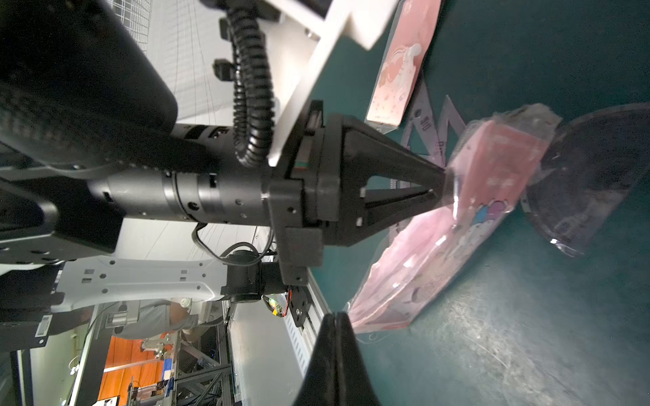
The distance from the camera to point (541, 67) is 19.1 cm.
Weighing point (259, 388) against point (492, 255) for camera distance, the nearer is point (492, 255).
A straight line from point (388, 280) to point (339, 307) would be 20.2 cm long.
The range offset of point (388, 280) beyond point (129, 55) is 11.1 cm.
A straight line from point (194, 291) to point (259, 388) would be 37.4 cm long.
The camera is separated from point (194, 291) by 36.5 cm.
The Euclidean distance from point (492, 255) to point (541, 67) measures 15.4 cm.
